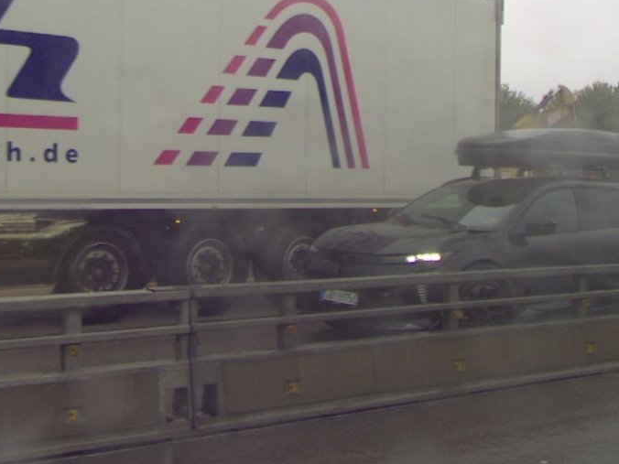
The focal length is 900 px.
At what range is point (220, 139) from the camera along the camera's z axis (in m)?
9.82

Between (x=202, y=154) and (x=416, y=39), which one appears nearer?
(x=202, y=154)

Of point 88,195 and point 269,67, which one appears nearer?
point 88,195

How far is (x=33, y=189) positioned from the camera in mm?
8444

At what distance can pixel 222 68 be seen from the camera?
9.73m

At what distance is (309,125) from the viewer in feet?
33.9

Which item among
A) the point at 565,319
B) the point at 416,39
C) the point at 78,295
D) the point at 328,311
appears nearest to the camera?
the point at 78,295

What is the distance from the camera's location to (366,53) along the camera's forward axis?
11.0 m

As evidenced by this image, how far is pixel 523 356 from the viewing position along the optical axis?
7314 millimetres

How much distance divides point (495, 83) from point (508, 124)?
57 centimetres

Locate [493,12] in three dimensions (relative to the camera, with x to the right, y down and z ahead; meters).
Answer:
(2.41, -2.84, 12.37)

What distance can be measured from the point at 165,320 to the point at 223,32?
5.12m

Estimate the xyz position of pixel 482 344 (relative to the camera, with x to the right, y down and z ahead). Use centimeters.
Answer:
(125, 79, 697)

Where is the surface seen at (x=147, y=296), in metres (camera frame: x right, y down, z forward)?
(-0.95, 0.36, 5.21)

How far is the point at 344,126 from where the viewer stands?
10.6m

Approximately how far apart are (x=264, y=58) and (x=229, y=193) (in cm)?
152

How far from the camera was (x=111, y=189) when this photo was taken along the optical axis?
8964 mm

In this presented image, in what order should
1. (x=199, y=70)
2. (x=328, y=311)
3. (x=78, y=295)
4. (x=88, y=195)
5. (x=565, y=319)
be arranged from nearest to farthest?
(x=78, y=295), (x=328, y=311), (x=565, y=319), (x=88, y=195), (x=199, y=70)

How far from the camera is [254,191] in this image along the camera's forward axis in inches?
397

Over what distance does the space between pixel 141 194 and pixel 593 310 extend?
437cm

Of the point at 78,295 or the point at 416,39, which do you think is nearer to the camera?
the point at 78,295

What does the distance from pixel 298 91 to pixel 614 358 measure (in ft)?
14.3

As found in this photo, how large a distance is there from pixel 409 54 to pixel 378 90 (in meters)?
0.63
